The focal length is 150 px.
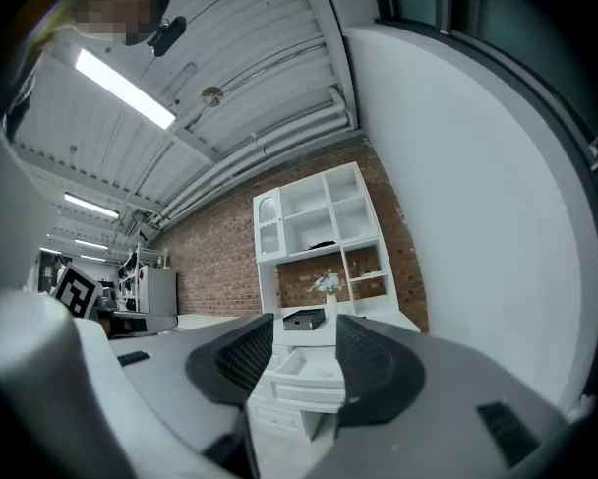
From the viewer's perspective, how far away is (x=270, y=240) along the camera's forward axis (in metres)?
1.218

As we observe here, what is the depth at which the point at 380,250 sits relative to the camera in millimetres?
972

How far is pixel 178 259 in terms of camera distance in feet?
7.579

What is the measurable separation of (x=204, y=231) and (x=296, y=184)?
1.731 metres

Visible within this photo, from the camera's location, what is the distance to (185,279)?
2099mm

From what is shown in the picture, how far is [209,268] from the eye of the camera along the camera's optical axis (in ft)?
6.220

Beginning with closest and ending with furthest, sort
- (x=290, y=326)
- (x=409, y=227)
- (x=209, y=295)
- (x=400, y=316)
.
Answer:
1. (x=400, y=316)
2. (x=290, y=326)
3. (x=409, y=227)
4. (x=209, y=295)

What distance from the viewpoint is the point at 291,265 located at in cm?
143.2

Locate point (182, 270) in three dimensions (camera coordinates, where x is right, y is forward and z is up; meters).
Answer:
(-2.031, 2.179, -0.543)

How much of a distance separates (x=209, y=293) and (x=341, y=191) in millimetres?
2087

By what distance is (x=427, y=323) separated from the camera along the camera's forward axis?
34.35 inches

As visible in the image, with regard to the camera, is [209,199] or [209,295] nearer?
[209,295]

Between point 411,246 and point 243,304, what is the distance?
5.845ft

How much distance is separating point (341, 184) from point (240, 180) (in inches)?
57.15

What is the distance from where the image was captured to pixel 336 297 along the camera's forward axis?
1.204 meters

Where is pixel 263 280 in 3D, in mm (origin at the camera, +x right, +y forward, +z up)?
(-304, 1213, -349)

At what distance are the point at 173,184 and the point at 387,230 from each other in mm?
3248

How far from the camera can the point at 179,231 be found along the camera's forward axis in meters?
2.495

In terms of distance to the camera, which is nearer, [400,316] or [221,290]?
[400,316]

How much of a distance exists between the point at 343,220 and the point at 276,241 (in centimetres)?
60.3

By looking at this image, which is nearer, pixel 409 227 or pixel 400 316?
pixel 400 316

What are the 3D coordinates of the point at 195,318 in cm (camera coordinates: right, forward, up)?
(-129.8, 150.8, -97.9)

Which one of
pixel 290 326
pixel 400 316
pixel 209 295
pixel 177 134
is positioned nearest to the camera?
pixel 400 316
